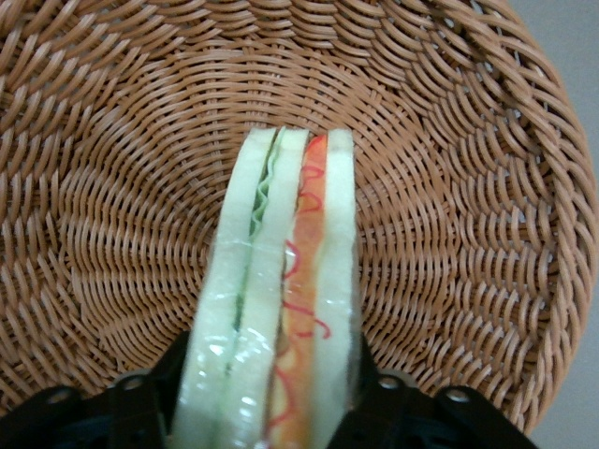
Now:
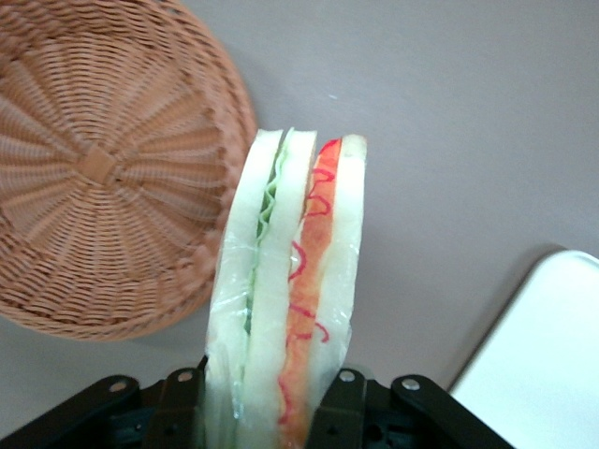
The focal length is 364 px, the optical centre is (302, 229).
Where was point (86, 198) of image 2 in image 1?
hidden
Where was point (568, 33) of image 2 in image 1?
out of view
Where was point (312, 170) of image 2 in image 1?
moved
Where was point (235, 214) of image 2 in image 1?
moved
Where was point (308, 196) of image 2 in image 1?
moved
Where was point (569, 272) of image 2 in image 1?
out of view
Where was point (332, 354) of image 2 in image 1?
moved
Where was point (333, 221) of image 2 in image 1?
moved
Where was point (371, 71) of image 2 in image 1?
out of view
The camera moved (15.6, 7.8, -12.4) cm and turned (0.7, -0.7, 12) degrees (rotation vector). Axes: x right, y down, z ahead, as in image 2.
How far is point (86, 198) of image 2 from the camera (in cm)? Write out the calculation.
Match in image 1: hidden, so can't triangulate
Depth: about 32.5 cm
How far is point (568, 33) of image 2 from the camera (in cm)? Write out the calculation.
Match in image 1: out of view, so can't triangulate
Depth: about 30.4 cm
